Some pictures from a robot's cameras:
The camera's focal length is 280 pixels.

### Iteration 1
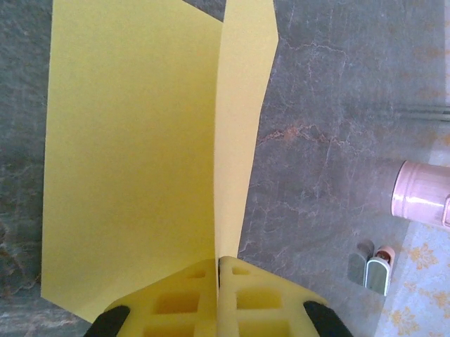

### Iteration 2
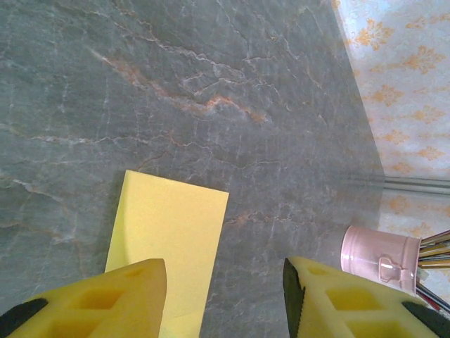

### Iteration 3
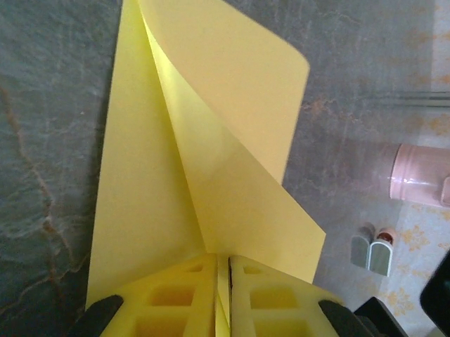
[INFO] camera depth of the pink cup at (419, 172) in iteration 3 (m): 0.396
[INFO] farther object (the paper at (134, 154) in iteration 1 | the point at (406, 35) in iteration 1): point at (406, 35) in iteration 1
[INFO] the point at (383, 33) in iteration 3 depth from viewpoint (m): 0.246
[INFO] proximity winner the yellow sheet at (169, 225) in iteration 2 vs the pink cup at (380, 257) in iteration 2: yellow sheet
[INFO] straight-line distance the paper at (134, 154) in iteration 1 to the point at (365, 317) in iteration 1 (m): 0.517
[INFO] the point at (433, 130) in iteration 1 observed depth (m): 0.572
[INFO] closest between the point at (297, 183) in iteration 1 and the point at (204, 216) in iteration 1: point at (204, 216) in iteration 1
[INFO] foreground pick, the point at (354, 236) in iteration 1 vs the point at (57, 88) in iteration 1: point at (57, 88) in iteration 1
